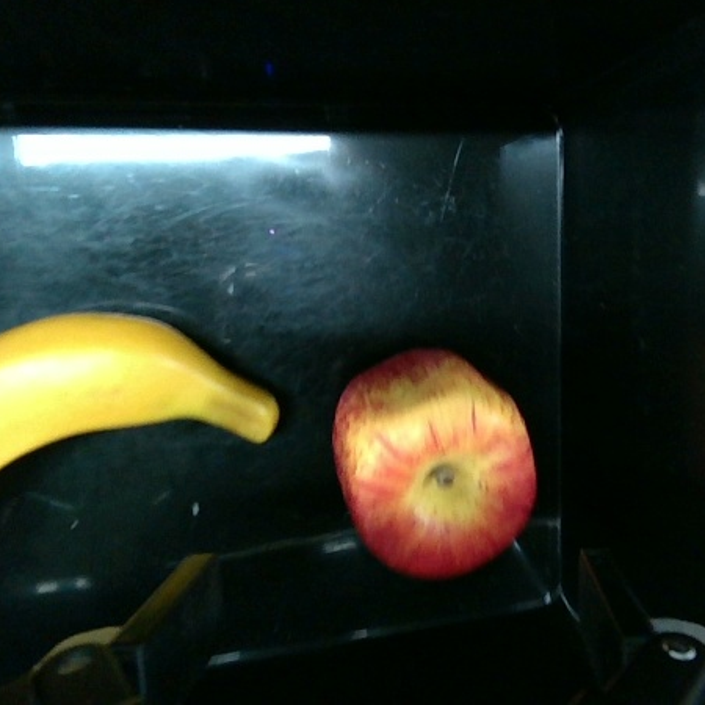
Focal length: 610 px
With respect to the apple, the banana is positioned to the left in the frame.
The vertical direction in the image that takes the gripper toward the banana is up.
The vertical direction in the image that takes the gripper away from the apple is down.
